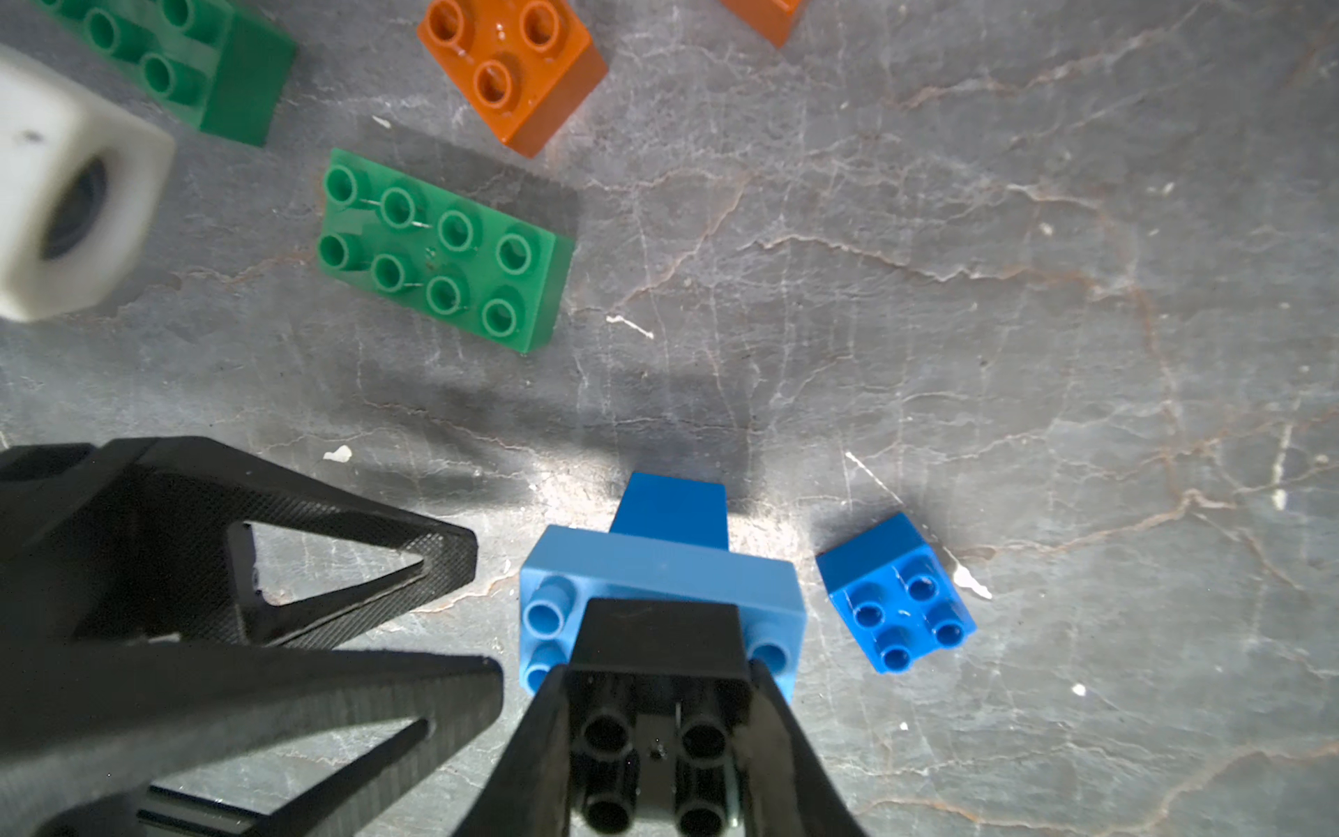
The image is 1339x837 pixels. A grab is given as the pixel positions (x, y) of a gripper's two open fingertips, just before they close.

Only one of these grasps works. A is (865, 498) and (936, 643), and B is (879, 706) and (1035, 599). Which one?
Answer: A

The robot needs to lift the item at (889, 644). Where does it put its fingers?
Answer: [[810, 620], [967, 541]]

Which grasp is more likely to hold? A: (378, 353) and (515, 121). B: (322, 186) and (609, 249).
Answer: B

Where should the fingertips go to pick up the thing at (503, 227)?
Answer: [[441, 345], [477, 152]]

